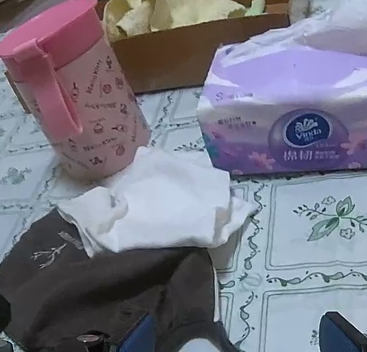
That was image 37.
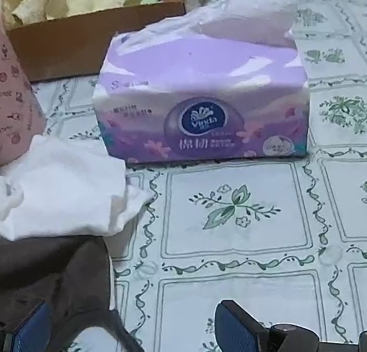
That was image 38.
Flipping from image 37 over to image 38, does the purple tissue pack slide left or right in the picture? left
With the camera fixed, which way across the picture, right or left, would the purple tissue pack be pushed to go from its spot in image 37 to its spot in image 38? left
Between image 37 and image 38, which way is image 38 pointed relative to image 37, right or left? right
